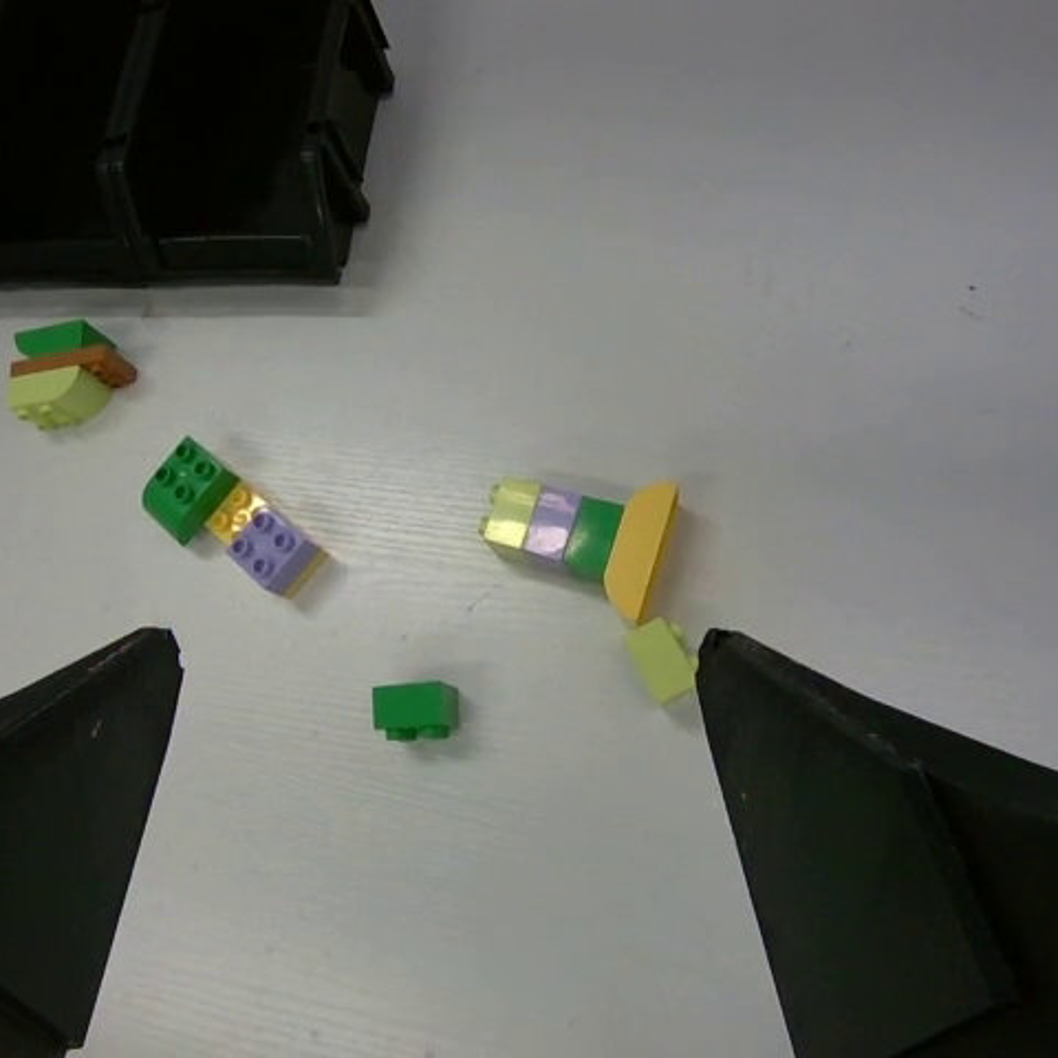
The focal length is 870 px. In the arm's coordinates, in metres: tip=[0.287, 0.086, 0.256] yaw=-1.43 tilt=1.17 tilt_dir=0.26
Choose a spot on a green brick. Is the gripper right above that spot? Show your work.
Green brick: pixel (188, 486)
Going straight down, the gripper lands at: (593, 734)
Offset right in the image ≈ -0.194 m
Offset up in the image ≈ 0.126 m
Image right, in the arm's axes = (cos(yaw), sin(yaw)) = (cos(-1.43), sin(-1.43)) = (0.140, -0.990)
Image up, in the arm's axes = (-sin(yaw), cos(yaw)) = (0.990, 0.140)
Move = offset right · image right + offset up · image up = -0.194 · (0.140, -0.990) + 0.126 · (0.990, 0.140) = (0.098, 0.210) m
Goal = tip + move = (0.287, 0.086) + (0.098, 0.210) = (0.385, 0.296) m
Length of the move = √(0.098² + 0.210²) = 0.232 m
Lined up (within 0.02 m)? 0.232 ≥ 0.02, so no
